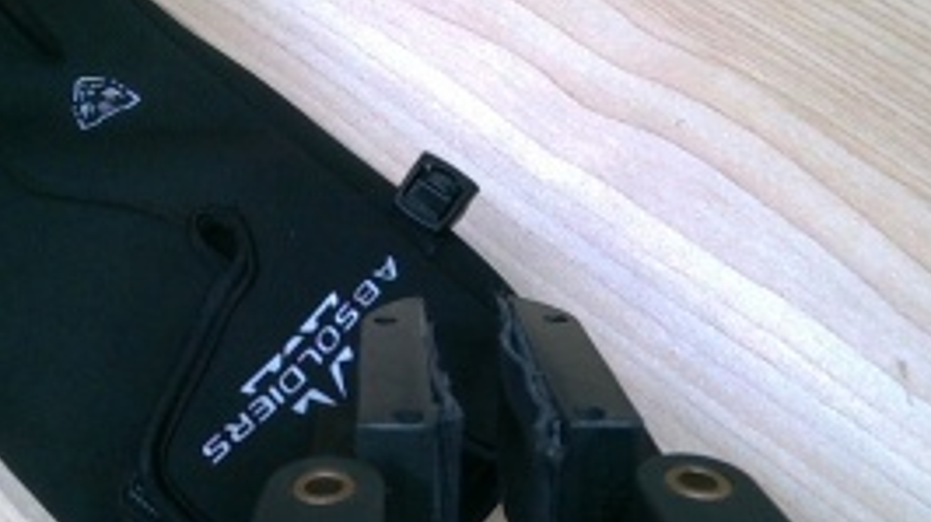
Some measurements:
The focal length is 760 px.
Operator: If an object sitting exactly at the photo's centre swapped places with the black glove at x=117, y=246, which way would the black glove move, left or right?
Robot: right
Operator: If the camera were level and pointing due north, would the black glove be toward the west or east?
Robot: west
